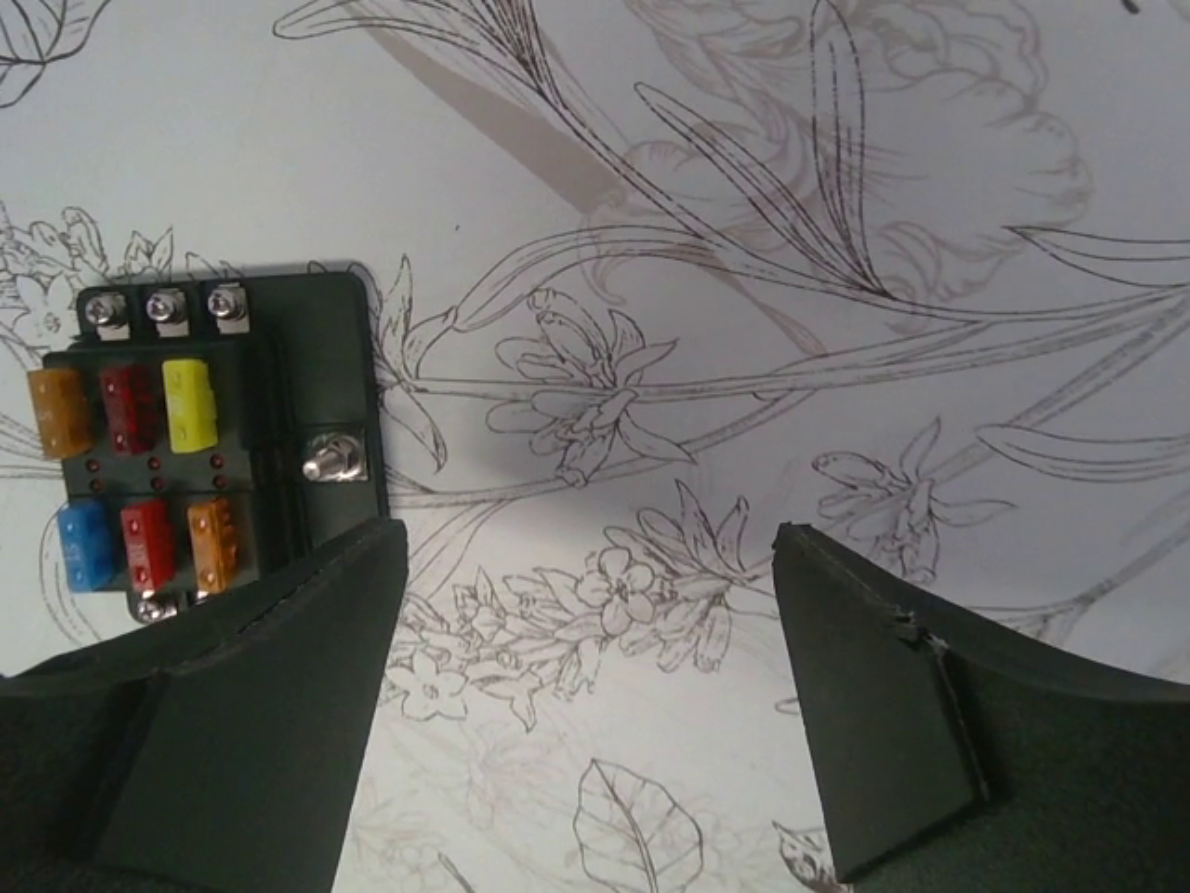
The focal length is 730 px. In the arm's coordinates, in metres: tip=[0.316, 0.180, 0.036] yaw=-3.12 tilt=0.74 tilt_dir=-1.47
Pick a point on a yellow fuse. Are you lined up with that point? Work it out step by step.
Yellow fuse: at (188, 380)
Where the gripper would land, going straight down: (586, 508)
Gap right in the picture ≈ -0.080 m
Gap up in the picture ≈ 0.033 m
Picture right, in the arm's axes = (cos(yaw), sin(yaw)) = (cos(-3.12), sin(-3.12)) = (-1.000, -0.022)
Picture up, in the arm's axes = (-sin(yaw), cos(yaw)) = (0.022, -1.000)
Move = gap right × picture right + gap up × picture up = -0.080 × (-1.000, -0.022) + 0.033 × (0.022, -1.000) = (0.081, -0.031) m
Target = tip + move = (0.316, 0.180) + (0.081, -0.031) = (0.397, 0.149) m
Distance to move = √(0.081² + (-0.031)²) = 0.087 m
Lined up (within 0.02 m)? 0.087 ≥ 0.02, so no
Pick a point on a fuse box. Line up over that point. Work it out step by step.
Fuse box: at (209, 417)
Where the gripper would land, going straight down: (586, 508)
Gap right in the picture ≈ -0.078 m
Gap up in the picture ≈ 0.025 m
Picture right, in the arm's axes = (cos(yaw), sin(yaw)) = (cos(-3.12), sin(-3.12)) = (-1.000, -0.022)
Picture up, in the arm's axes = (-sin(yaw), cos(yaw)) = (0.022, -1.000)
Move = gap right × picture right + gap up × picture up = -0.078 × (-1.000, -0.022) + 0.025 × (0.022, -1.000) = (0.079, -0.023) m
Target = tip + move = (0.316, 0.180) + (0.079, -0.023) = (0.395, 0.157) m
Distance to move = √(0.079² + (-0.023)²) = 0.082 m
Lined up before the move (within 0.02 m)? 0.082 ≥ 0.02, so no
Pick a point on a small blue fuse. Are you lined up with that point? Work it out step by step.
Small blue fuse: at (88, 547)
Where the gripper would land, going straight down: (586, 508)
Gap right in the picture ≈ -0.107 m
Gap up in the picture ≈ -0.004 m
Picture right, in the arm's axes = (cos(yaw), sin(yaw)) = (cos(-3.12), sin(-3.12)) = (-1.000, -0.022)
Picture up, in the arm's axes = (-sin(yaw), cos(yaw)) = (0.022, -1.000)
Move = gap right × picture right + gap up × picture up = -0.107 × (-1.000, -0.022) + (-0.004) × (0.022, -1.000) = (0.107, 0.006) m
Target = tip + move = (0.316, 0.180) + (0.107, 0.006) = (0.423, 0.186) m
Distance to move = √(0.107² + 0.006²) = 0.107 m
Lined up (within 0.02 m)? 0.107 ≥ 0.02, so no
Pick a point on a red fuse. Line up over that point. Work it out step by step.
Red fuse: at (142, 519)
Where the gripper would land, going straight down: (586, 508)
Gap right in the picture ≈ -0.094 m
Gap up in the picture ≈ 0.003 m
Picture right, in the arm's axes = (cos(yaw), sin(yaw)) = (cos(-3.12), sin(-3.12)) = (-1.000, -0.022)
Picture up, in the arm's axes = (-sin(yaw), cos(yaw)) = (0.022, -1.000)
Move = gap right × picture right + gap up × picture up = -0.094 × (-1.000, -0.022) + 0.003 × (0.022, -1.000) = (0.094, -0.001) m
Target = tip + move = (0.316, 0.180) + (0.094, -0.001) = (0.410, 0.179) m
Distance to move = √(0.094² + (-0.001)²) = 0.094 m
Lined up before the move (within 0.02 m)? 0.094 ≥ 0.02, so no
